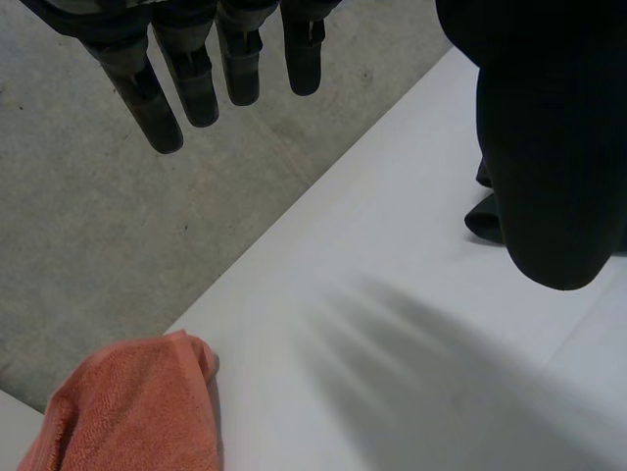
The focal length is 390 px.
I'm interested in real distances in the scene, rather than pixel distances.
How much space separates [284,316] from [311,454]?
165 millimetres

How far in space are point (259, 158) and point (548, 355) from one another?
556mm

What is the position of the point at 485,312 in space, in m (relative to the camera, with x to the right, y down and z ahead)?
(0.102, 0.044, 0.228)

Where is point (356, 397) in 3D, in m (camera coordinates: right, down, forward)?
(0.027, 0.102, 0.245)

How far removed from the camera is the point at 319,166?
70.2cm

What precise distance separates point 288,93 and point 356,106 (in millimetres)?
131

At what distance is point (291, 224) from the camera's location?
0.606 m

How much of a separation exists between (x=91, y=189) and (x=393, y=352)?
20.82 inches

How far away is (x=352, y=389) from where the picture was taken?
0.252 m

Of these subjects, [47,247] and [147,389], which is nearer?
[147,389]

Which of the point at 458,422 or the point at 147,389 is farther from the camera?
the point at 147,389

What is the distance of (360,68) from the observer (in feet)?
2.299

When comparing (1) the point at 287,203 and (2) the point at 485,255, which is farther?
(1) the point at 287,203

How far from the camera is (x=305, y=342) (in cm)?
32.9

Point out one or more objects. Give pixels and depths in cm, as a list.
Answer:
- garment [486,211]: 26.8 cm

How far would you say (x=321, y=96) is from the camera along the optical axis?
684mm

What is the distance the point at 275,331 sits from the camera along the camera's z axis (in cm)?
37.8

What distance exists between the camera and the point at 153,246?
2.043 ft
